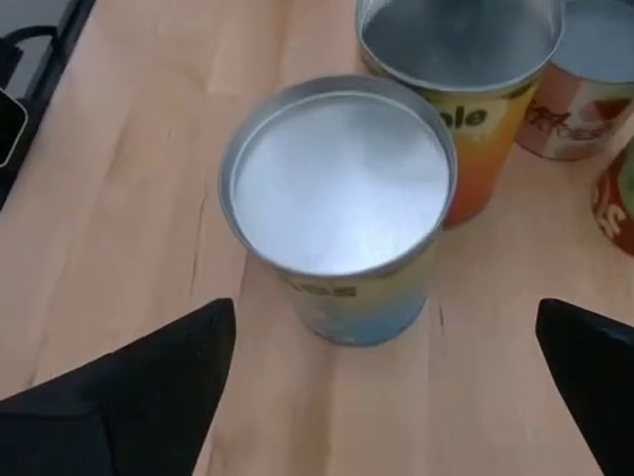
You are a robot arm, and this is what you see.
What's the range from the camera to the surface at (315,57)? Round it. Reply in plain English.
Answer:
The depth of the surface at (315,57) is 0.27 m.
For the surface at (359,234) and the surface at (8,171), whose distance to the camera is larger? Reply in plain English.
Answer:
As for the surface at (359,234) and the surface at (8,171), the farther away is the surface at (8,171).
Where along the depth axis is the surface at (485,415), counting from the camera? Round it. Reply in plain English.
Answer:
Measured from the camera, the surface at (485,415) is 0.17 m away.
